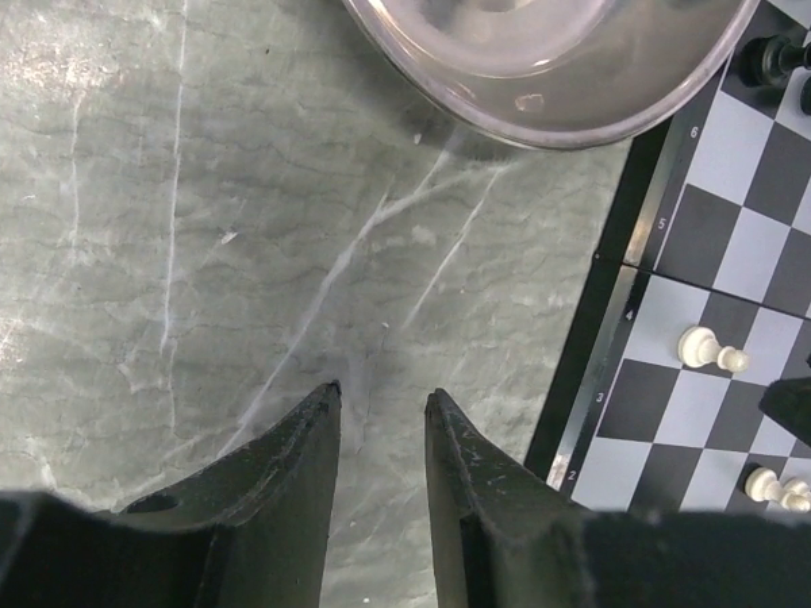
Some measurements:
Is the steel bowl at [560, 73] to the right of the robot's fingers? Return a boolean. True
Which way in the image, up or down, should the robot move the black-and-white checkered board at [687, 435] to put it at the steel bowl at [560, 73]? Up.
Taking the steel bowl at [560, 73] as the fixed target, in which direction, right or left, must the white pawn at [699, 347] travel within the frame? Left.
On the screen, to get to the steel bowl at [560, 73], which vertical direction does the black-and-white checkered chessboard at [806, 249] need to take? Up.
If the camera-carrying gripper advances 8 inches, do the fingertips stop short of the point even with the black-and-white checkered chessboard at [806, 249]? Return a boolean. False
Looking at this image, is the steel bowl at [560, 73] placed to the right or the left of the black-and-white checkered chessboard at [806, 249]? Left.
